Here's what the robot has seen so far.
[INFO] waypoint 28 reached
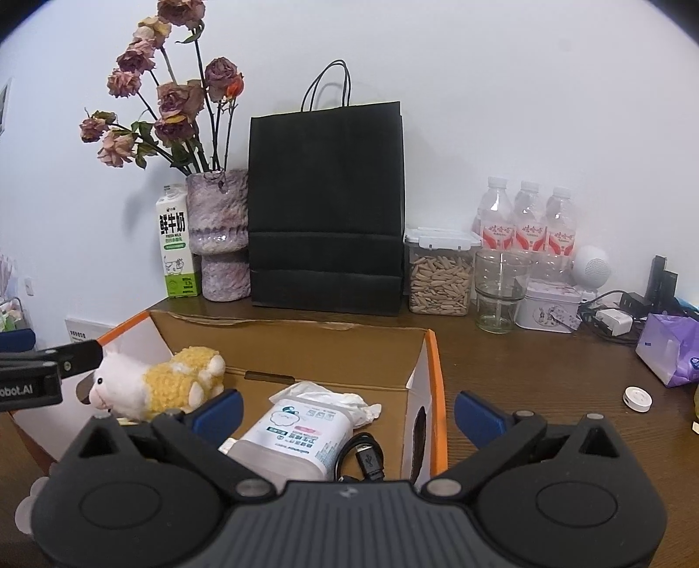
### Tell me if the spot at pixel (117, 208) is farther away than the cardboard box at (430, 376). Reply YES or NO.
YES

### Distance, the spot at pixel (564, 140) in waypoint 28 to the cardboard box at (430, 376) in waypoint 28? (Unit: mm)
roughly 535 mm

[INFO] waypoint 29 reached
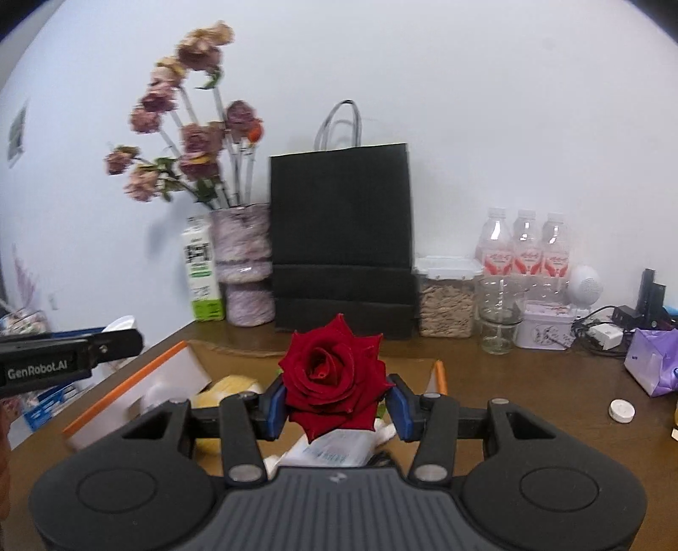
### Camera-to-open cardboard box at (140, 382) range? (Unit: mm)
roughly 306 mm

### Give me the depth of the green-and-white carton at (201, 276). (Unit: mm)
roughly 640 mm

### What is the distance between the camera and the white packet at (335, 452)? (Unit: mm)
roughly 240 mm

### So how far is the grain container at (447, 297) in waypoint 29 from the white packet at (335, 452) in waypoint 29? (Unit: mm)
roughly 349 mm

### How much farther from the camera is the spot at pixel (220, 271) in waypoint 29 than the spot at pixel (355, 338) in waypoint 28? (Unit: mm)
287 mm

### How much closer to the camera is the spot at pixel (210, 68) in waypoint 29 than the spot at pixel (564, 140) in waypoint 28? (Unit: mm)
104 mm

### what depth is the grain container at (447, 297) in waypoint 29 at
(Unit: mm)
roughly 506 mm

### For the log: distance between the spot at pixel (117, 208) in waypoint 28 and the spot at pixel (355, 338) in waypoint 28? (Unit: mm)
roughly 812 mm

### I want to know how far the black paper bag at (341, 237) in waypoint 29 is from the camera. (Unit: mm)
roughly 521 mm

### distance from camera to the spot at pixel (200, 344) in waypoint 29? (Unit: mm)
roughly 393 mm

